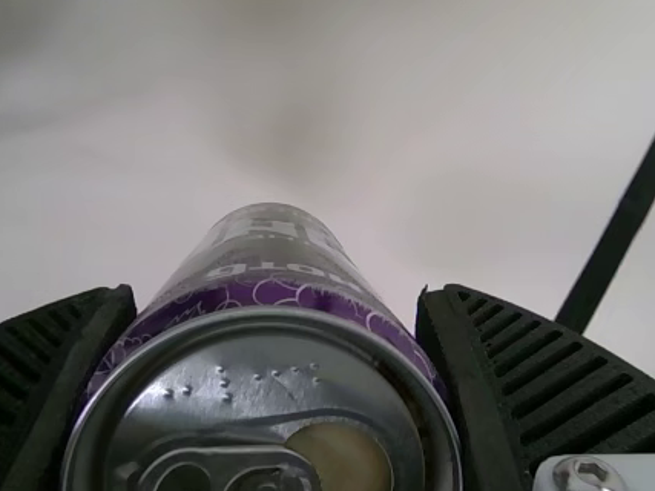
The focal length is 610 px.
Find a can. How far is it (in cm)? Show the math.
Position in the image: (260, 479)
Opposite edges: (78, 418), (448, 418)
Apparent size = 448 − 78 = 370 px
True size ≈ 5.0 cm
Distance from the camera = focal length × true size ÷ apparent size = 610 × 5.0 ÷ 370 = 8.2 cm
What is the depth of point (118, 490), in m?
0.082
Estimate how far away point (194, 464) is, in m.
0.079
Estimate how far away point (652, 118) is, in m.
0.342
